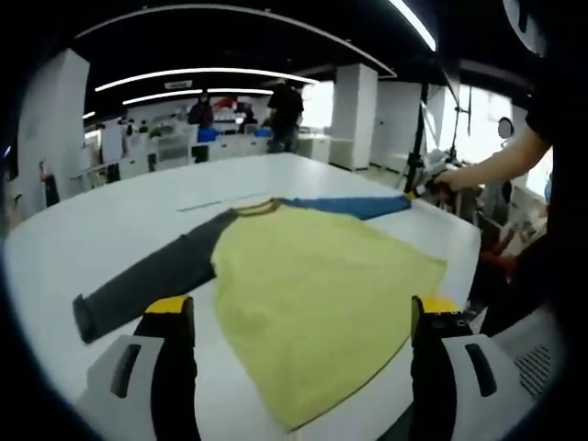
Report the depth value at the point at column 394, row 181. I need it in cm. 379.6
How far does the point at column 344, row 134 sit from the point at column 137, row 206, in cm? 448.0
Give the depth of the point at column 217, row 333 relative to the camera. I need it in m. 0.178
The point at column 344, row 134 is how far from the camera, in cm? 421.9
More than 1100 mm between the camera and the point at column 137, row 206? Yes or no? No
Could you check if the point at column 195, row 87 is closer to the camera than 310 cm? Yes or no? No
